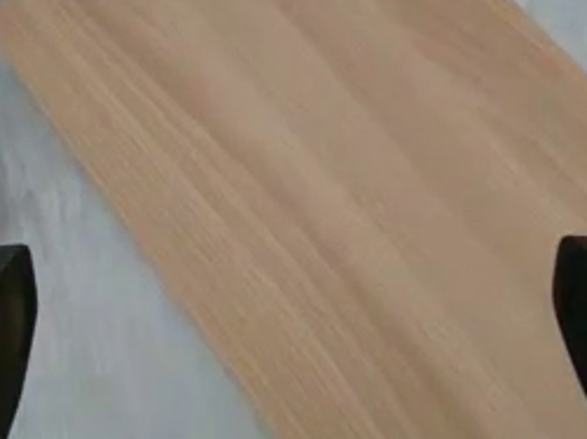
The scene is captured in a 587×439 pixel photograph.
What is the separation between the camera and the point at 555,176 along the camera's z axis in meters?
0.331

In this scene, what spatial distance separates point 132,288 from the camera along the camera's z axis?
382mm

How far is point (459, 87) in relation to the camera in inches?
13.39

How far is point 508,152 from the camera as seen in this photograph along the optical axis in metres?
0.334

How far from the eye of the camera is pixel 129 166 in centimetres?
34.8

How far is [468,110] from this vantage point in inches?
13.31

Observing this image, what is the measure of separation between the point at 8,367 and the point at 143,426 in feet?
0.957

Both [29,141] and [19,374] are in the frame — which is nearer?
[19,374]

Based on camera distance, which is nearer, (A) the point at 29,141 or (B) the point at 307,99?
(B) the point at 307,99

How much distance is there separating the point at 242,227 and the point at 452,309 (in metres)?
0.095

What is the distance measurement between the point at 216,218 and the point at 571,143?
0.155 meters

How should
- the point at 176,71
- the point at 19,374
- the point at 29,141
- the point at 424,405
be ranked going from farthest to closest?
the point at 29,141 → the point at 176,71 → the point at 424,405 → the point at 19,374

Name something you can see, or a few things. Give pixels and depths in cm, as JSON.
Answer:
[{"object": "bare board", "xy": [415, 141], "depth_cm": 33.8}]

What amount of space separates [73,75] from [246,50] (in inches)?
3.37

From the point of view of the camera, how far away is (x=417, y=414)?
31.8 centimetres

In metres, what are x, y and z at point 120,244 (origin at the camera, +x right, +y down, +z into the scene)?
(-0.089, 0.012, 0.387)

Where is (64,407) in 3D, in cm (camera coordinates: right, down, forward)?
(-11.4, 9.3, 37.6)

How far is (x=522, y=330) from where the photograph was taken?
32.1 centimetres
